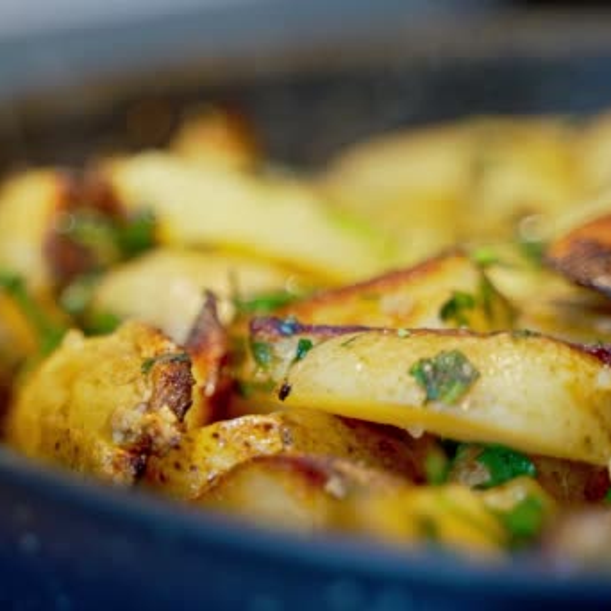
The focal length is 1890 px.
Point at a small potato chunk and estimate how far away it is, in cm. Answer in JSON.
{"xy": [245, 217], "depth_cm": 38.2}
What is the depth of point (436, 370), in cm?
28.2
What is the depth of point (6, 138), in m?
0.459
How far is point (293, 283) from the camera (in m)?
0.368
